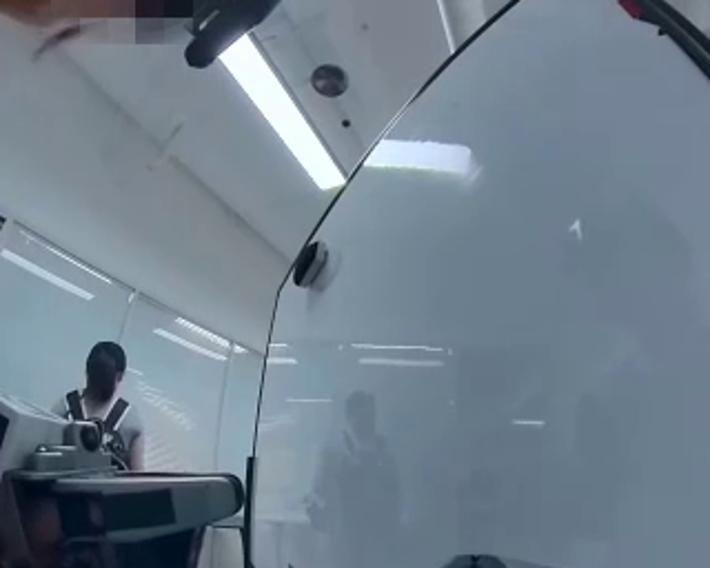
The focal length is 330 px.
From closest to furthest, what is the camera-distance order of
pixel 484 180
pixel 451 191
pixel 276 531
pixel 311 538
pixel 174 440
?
pixel 484 180, pixel 451 191, pixel 311 538, pixel 276 531, pixel 174 440

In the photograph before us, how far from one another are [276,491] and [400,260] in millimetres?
570

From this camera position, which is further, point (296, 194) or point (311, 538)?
point (296, 194)

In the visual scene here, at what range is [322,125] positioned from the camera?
8.458 feet

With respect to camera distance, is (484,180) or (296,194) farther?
(296,194)

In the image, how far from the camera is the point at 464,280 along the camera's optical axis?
274mm

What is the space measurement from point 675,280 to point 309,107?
2715mm

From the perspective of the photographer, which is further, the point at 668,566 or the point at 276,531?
the point at 276,531

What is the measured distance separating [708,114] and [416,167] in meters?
0.363

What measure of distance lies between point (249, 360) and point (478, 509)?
3.527 meters

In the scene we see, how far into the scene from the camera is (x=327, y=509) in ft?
1.281

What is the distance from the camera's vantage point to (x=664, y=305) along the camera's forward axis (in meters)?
0.116

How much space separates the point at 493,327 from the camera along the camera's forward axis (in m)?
0.222

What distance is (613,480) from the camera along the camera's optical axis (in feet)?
0.340

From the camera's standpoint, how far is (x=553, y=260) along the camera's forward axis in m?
0.193

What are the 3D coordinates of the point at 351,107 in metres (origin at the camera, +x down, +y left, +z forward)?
(-1.226, 0.074, 2.432)

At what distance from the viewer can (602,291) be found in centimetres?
15.2

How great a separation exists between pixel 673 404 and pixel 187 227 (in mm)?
3526

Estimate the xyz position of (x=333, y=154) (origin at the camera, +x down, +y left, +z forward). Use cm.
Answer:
(-79.4, 15.0, 219.4)

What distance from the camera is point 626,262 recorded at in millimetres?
144

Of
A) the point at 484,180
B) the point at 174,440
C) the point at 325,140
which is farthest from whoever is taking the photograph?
the point at 174,440

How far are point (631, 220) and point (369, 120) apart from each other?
2.580 meters

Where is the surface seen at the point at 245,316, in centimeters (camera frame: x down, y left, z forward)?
(28.5, 109.6, 351.2)
